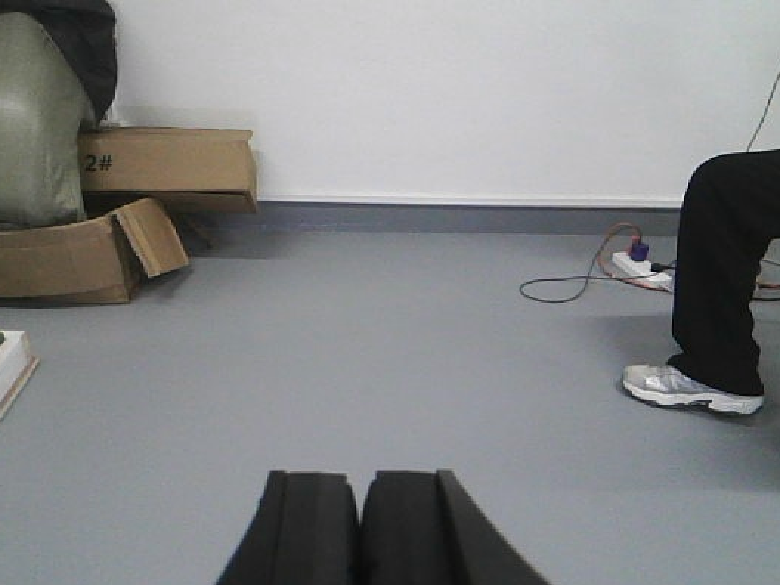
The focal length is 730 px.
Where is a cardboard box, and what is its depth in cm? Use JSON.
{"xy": [191, 169], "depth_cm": 218.6}
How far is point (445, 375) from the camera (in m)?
1.821
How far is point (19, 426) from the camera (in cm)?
161.1
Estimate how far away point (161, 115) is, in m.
2.399
